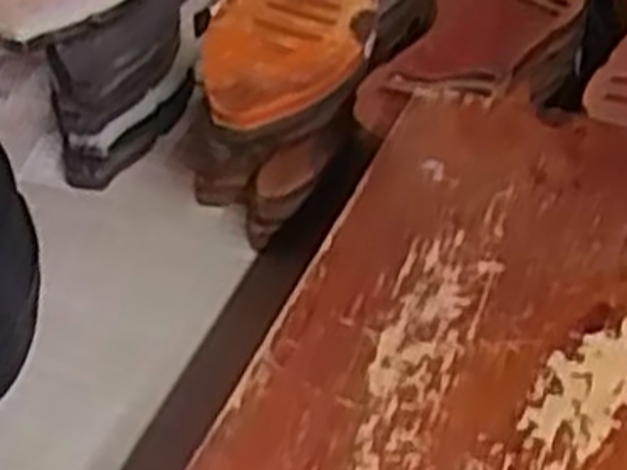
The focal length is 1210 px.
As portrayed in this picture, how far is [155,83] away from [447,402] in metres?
0.479

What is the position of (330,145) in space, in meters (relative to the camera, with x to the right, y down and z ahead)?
(0.011, -0.057, 0.764)

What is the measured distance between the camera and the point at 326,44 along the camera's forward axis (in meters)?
0.761

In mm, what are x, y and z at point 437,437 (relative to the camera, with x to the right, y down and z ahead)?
(48, 79, 475)

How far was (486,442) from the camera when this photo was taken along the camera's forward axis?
1.542ft

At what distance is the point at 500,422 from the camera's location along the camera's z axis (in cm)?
47.5

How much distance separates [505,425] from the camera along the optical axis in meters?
0.473

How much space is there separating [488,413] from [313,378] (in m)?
0.072

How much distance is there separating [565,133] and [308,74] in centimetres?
19.9

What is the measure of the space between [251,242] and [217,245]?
37mm

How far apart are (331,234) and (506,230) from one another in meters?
0.081

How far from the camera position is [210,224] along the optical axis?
34.04 inches

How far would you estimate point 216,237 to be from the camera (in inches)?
33.54

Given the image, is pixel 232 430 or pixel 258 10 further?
pixel 258 10

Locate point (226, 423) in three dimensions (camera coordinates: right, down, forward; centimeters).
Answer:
(-3.6, 7.7, 49.5)

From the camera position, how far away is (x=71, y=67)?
858 mm

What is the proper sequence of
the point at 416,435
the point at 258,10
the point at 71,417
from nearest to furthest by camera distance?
the point at 416,435 → the point at 71,417 → the point at 258,10

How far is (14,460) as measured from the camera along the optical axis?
694 millimetres

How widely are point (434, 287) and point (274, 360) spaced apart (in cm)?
7.9

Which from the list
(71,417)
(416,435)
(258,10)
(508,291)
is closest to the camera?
(416,435)

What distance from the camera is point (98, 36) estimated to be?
847 mm

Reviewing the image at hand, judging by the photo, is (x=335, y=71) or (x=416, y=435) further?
(x=335, y=71)

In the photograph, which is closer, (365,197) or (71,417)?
(365,197)
